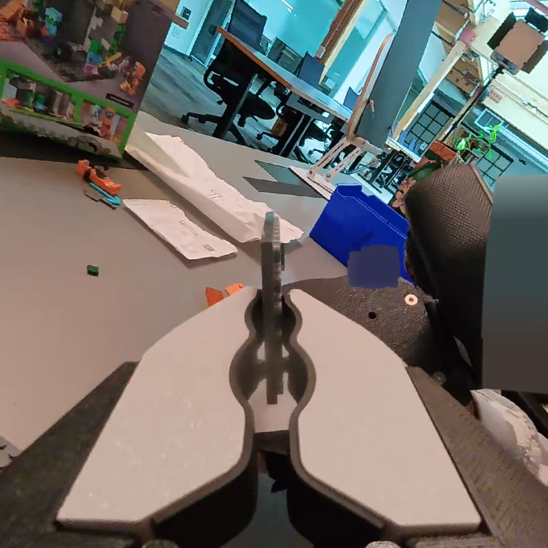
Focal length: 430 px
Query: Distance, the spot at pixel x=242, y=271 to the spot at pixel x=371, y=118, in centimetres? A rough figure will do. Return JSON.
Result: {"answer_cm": 77}
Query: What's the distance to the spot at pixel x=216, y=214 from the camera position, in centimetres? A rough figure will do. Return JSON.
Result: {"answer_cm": 53}
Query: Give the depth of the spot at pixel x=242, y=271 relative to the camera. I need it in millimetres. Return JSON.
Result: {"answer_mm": 489}
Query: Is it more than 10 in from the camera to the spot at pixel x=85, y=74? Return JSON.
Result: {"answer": true}
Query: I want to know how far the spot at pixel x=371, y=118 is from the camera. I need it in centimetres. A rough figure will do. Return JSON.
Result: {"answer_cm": 111}
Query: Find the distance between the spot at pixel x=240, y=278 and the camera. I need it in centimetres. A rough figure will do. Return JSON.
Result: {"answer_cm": 47}
